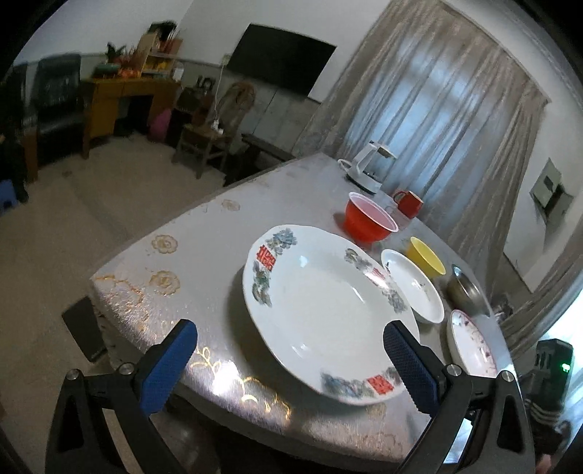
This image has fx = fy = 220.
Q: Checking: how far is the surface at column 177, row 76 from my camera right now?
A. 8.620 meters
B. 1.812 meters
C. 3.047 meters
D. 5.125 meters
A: B
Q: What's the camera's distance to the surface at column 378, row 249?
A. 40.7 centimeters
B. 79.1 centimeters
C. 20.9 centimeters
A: A
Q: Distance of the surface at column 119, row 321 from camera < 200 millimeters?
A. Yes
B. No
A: A
